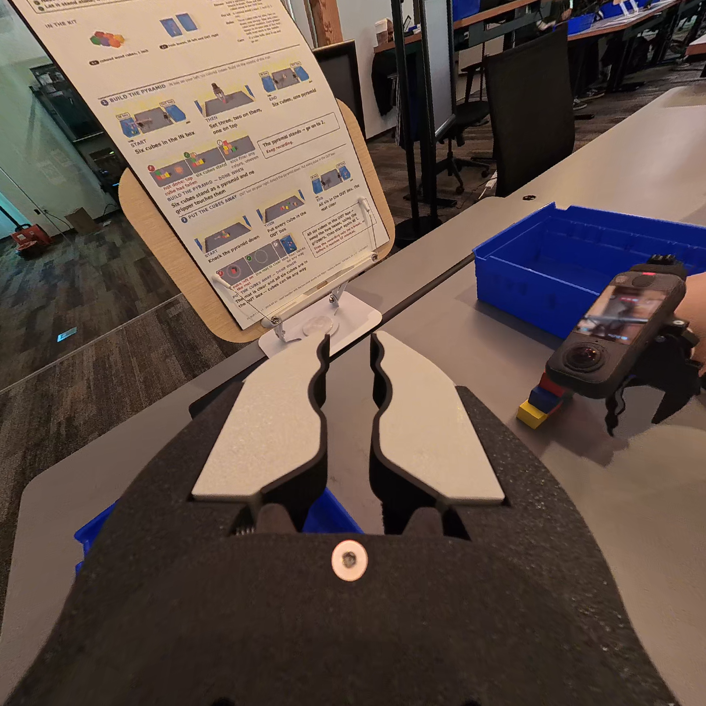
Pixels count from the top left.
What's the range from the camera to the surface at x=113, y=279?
323 centimetres.
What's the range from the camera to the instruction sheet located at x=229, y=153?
37 centimetres.
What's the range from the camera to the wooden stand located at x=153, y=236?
34 centimetres.
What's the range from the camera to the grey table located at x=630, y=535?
28 centimetres.
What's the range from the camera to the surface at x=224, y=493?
6 centimetres.
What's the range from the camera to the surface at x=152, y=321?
232 centimetres.
